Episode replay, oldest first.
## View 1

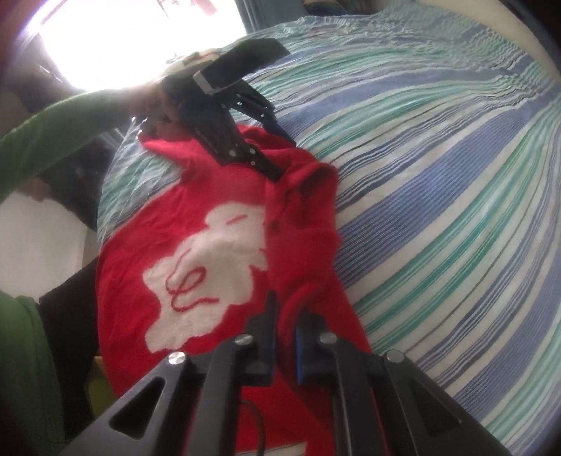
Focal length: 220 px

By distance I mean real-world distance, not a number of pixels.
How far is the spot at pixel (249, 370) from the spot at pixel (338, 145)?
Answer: approx. 9.5in
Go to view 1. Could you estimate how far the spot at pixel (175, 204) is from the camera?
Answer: approx. 10.4in
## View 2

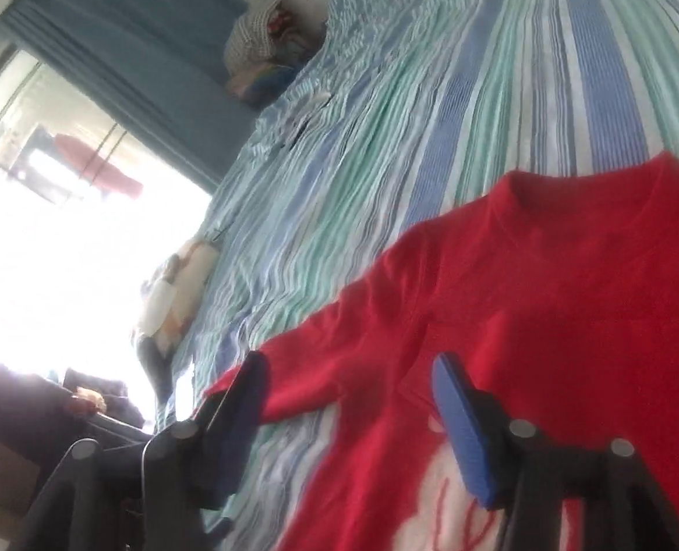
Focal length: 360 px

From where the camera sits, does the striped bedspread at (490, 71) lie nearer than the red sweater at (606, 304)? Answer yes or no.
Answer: no
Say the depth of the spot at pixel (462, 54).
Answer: approx. 17.9in
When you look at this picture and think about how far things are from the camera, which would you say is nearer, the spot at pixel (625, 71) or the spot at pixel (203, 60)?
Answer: the spot at pixel (625, 71)
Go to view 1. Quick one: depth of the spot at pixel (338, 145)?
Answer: approx. 9.1in
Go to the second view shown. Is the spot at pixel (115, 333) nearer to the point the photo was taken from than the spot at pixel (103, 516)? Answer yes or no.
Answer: no
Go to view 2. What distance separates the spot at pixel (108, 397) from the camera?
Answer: approx. 83.7in
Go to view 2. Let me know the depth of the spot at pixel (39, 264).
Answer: approx. 69.1in
